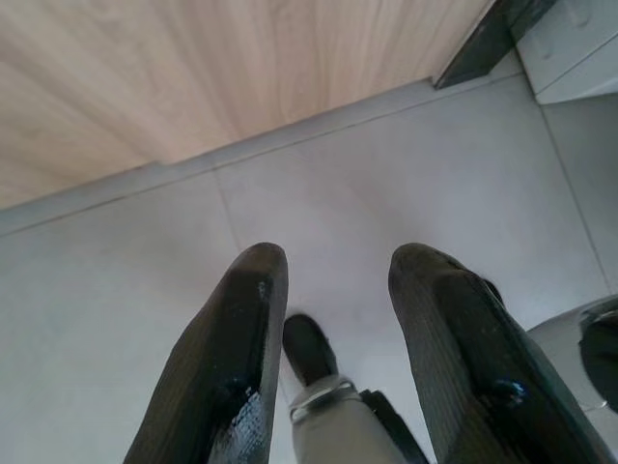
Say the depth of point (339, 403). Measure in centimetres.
32.2cm
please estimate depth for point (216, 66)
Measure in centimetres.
38.6cm
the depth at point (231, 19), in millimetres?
325mm
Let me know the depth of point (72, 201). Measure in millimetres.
657mm
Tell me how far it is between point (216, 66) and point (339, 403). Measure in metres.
0.334m
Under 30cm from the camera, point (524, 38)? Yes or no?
no
